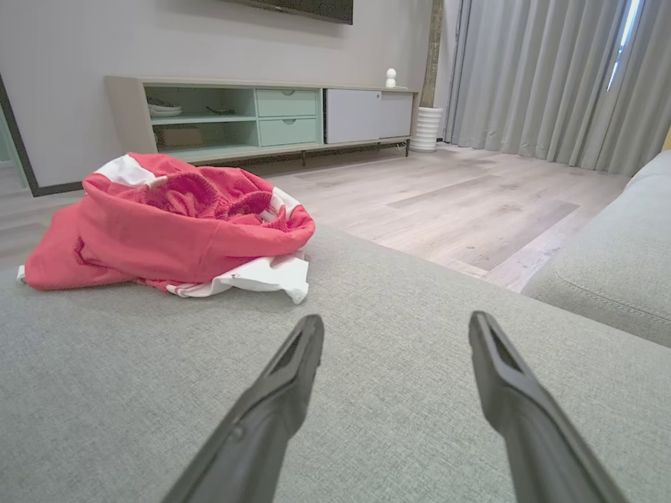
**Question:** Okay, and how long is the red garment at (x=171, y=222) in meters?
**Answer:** 0.25 m

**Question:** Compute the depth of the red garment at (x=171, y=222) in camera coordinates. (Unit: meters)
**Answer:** 0.28 m

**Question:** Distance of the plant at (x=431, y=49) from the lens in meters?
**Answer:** 3.01 m

